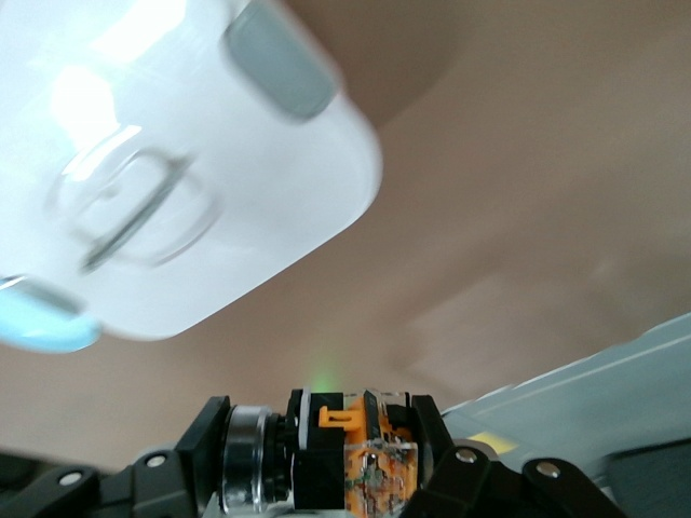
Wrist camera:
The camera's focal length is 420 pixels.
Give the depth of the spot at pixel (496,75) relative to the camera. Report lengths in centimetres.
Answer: 38.7 cm
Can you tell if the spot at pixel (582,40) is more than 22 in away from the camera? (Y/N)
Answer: N
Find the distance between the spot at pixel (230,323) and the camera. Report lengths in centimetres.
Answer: 67.5 cm
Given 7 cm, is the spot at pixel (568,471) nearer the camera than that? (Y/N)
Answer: N
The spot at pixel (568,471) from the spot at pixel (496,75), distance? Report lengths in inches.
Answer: 14.7 in
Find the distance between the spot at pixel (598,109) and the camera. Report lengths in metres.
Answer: 0.412 m
